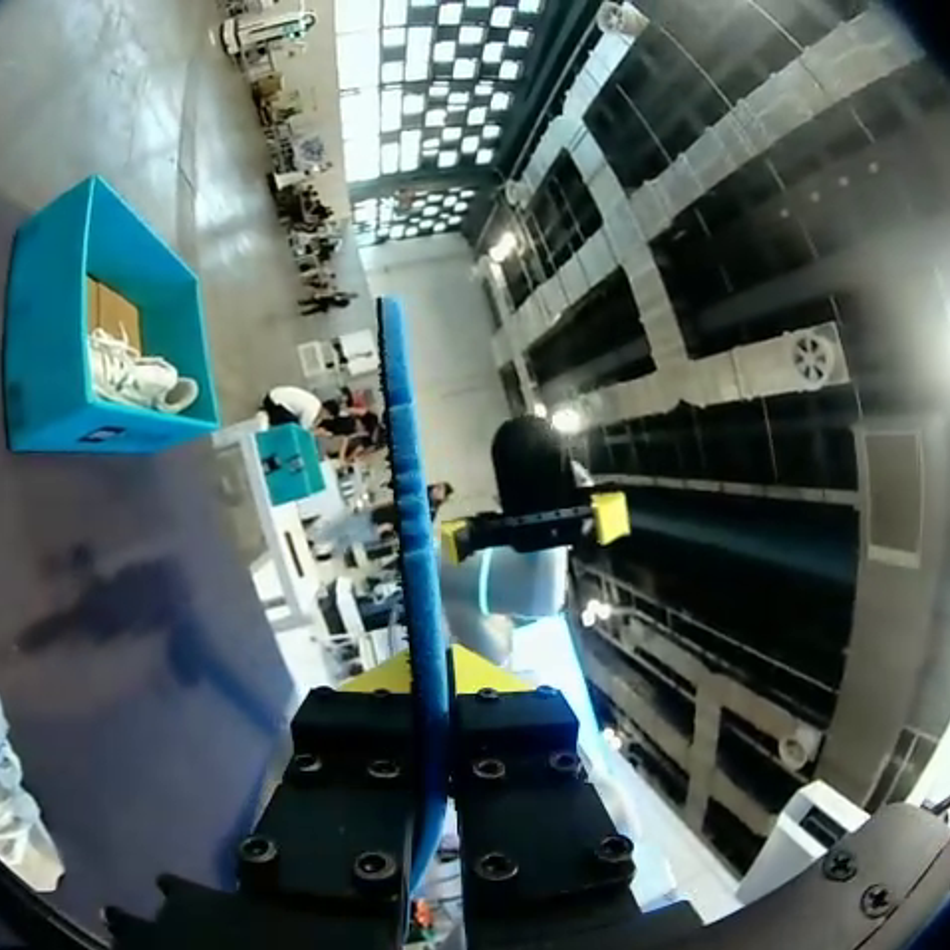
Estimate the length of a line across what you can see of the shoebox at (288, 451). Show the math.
True size ≈ 28.2 cm
Edge pixels: (282, 425), (301, 498)
Size in the image = sqrt((301 - 282)^2 + (498 - 425)^2) = 75 px
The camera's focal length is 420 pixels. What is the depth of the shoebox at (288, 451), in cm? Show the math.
Distance from the camera = focal length * true size / size in the image = 420 * 28.2 / 75 = 157.9 cm
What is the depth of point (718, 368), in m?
4.776
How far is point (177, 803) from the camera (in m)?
0.348
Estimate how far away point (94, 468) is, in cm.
42.9
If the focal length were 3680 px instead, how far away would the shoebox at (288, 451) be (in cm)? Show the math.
Distance from the camera = focal length * true size / size in the image = 3680 * 28.2 / 75 = 1383.7 cm
